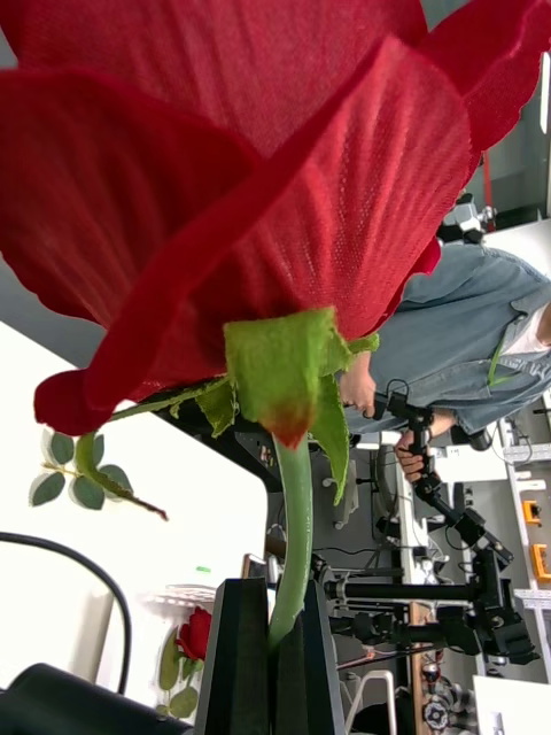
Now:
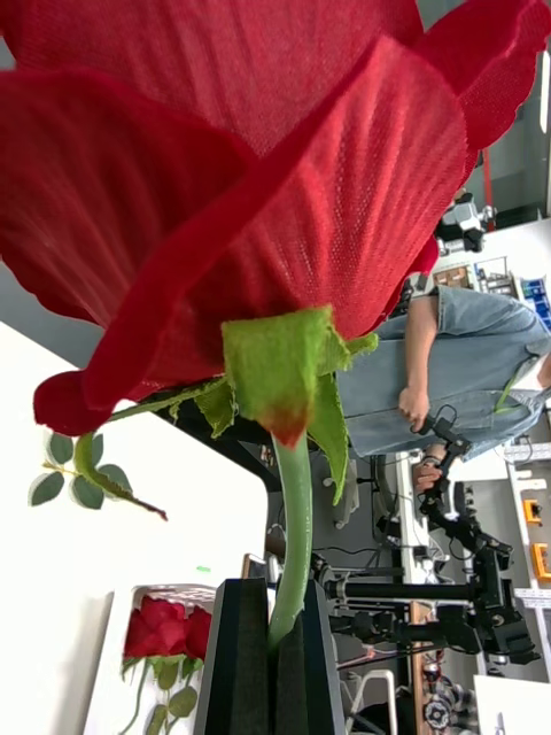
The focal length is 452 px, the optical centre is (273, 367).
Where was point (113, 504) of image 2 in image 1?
[113, 505]
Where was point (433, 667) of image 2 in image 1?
[432, 668]
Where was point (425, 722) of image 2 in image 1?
[424, 723]
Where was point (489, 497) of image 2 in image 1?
[489, 498]
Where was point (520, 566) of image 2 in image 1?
[520, 567]
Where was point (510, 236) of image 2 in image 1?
[509, 236]
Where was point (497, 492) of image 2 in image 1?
[497, 492]
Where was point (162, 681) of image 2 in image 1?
[163, 682]
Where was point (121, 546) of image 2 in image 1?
[121, 546]
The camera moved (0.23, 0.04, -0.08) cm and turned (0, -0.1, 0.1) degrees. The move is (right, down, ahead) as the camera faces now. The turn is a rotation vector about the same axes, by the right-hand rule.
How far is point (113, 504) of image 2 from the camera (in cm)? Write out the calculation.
In image 1: (113, 505)
Lens distortion: small
Without the rotation = (113, 505) rotated by (0, 0.1, -0.1) degrees = (114, 505)
Shift in x = 114 - 113 = 1 px, too small to triangulate
Estimated depth: about 59.9 cm
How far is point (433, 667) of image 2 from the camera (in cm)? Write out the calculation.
In image 1: (432, 668)
Lens distortion: small
Without the rotation = (432, 668) rotated by (0, 0.1, -0.1) degrees = (433, 668)
Shift in y = 668 - 667 = 1 px, too small to triangulate
Estimated depth: about 243.4 cm
